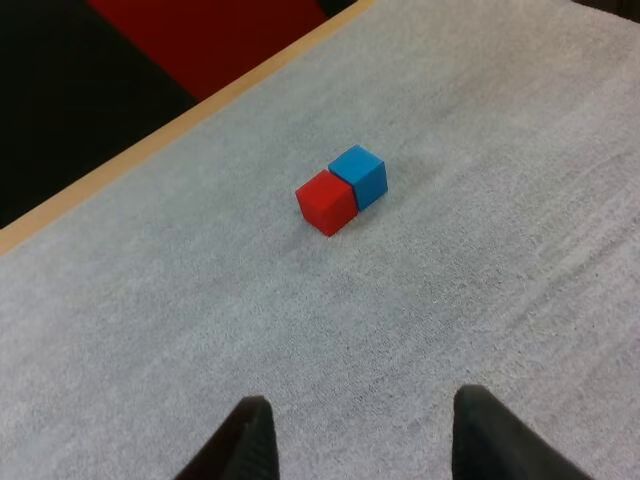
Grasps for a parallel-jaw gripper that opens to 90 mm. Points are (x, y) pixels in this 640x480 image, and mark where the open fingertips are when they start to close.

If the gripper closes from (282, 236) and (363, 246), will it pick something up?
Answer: No

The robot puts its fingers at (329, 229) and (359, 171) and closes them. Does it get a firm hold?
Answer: No

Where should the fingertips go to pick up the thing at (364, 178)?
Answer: [[324, 237], [388, 178]]

